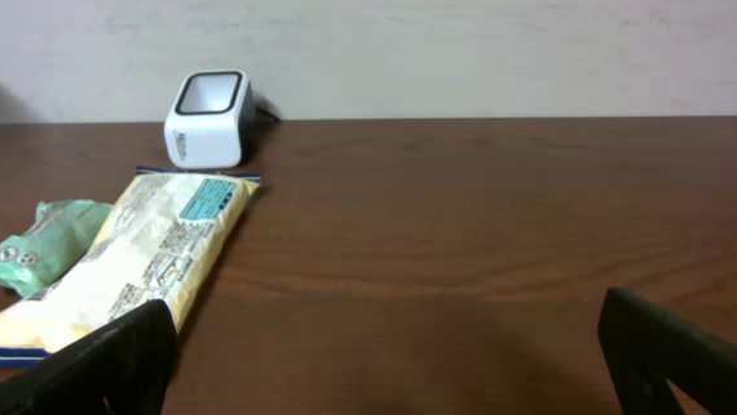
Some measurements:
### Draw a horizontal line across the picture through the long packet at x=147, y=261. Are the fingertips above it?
no

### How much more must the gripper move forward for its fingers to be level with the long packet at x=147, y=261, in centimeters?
19.2

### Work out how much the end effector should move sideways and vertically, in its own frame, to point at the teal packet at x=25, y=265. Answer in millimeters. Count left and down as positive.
[275, 120]

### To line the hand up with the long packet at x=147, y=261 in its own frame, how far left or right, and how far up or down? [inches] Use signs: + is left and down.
[7.1, 4.6]

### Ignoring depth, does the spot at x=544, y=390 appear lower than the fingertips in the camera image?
yes

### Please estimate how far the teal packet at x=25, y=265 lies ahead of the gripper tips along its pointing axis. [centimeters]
19.0

